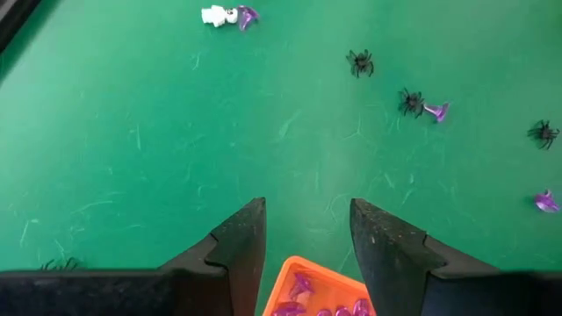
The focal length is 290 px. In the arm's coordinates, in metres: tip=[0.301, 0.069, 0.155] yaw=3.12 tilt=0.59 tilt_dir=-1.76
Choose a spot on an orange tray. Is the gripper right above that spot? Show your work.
Orange tray: pixel (340, 293)
Where the gripper would land: (276, 221)
Offset right in the picture ≈ 0.057 m
Offset up in the picture ≈ -0.064 m
Picture right, in the arm's axes = (cos(yaw), sin(yaw)) = (cos(3.12), sin(3.12)) = (-1.000, 0.022)
Picture up, in the arm's axes = (-sin(yaw), cos(yaw)) = (-0.022, -1.000)
Move = offset right * picture right + offset up * picture up = 0.057 * (-1.000, 0.022) + (-0.064) * (-0.022, -1.000) = (-0.056, 0.065) m
Target = tip + move = (0.301, 0.069) + (-0.056, 0.065) = (0.245, 0.134) m
Length of the move = sqrt((-0.056)^2 + 0.065^2) = 0.086 m
Lined up (within 0.02 m)? 0.086 >= 0.02, so no
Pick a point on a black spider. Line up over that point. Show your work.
Black spider: pixel (543, 132)
Where the gripper would land: (276, 221)
Offset right in the picture ≈ 0.295 m
Offset up in the picture ≈ 0.095 m
Picture right, in the arm's axes = (cos(yaw), sin(yaw)) = (cos(3.12), sin(3.12)) = (-1.000, 0.022)
Picture up, in the arm's axes = (-sin(yaw), cos(yaw)) = (-0.022, -1.000)
Move = offset right * picture right + offset up * picture up = 0.295 * (-1.000, 0.022) + 0.095 * (-0.022, -1.000) = (-0.297, -0.089) m
Target = tip + move = (0.301, 0.069) + (-0.297, -0.089) = (0.004, -0.020) m
Length of the move = sqrt((-0.297)^2 + (-0.089)^2) = 0.310 m
Lined up to begin with (within 0.02 m)? 0.310 >= 0.02, so no
